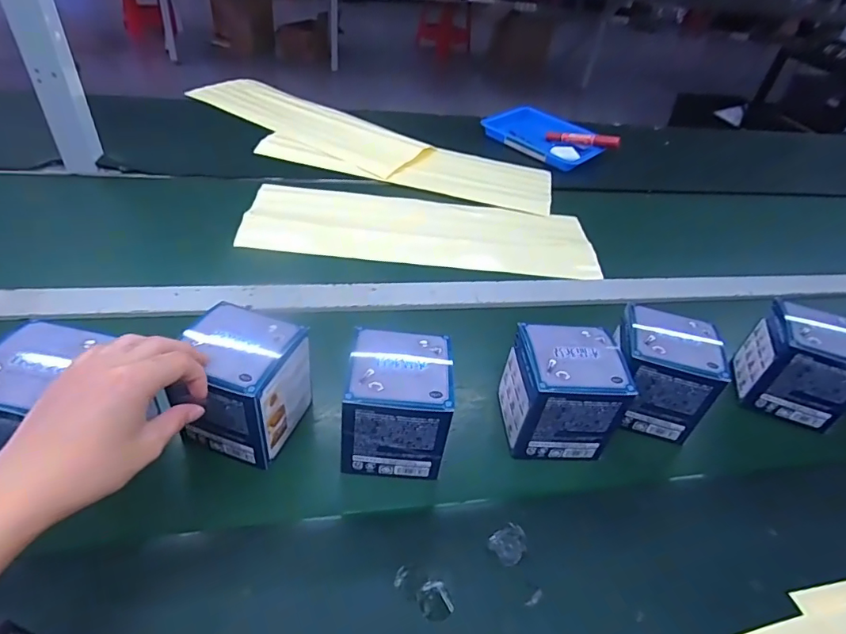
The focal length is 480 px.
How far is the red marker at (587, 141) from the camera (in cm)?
91.7
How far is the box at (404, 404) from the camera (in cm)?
39.5
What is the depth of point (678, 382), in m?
0.419
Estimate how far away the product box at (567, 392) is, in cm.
42.8
